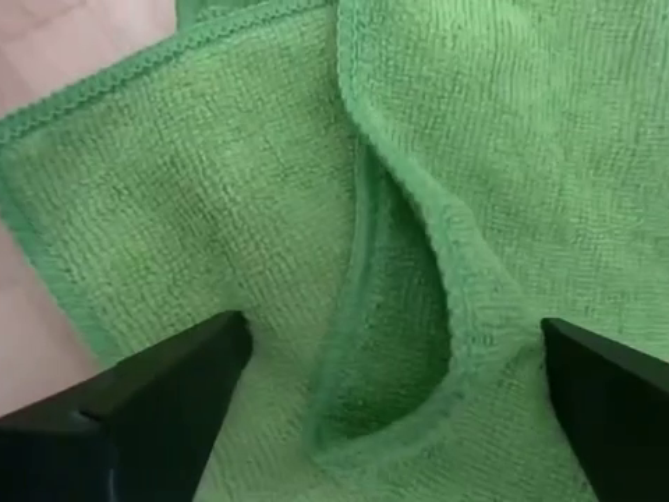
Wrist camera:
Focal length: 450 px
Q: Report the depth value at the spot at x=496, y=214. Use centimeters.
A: 10.5 centimeters.
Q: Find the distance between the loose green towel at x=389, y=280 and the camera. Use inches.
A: 4.0 inches.
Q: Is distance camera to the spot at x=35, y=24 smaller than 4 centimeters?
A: No.
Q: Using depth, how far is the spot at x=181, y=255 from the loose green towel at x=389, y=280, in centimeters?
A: 4.6 centimeters.
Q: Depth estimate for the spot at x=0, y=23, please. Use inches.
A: 3.6 inches.
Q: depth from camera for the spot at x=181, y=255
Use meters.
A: 0.098 meters.
